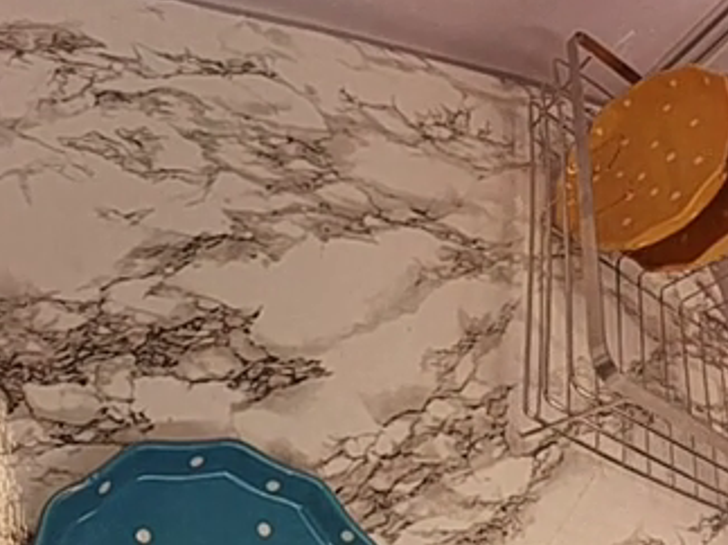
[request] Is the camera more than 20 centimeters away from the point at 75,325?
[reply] Yes.
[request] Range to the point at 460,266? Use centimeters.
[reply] 57.9 centimeters.
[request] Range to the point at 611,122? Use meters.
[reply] 0.660 meters.
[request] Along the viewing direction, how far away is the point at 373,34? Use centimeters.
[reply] 69.9 centimeters.
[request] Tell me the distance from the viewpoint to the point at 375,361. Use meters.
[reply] 0.485 meters.
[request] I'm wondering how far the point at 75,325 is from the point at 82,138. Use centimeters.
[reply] 13.2 centimeters.
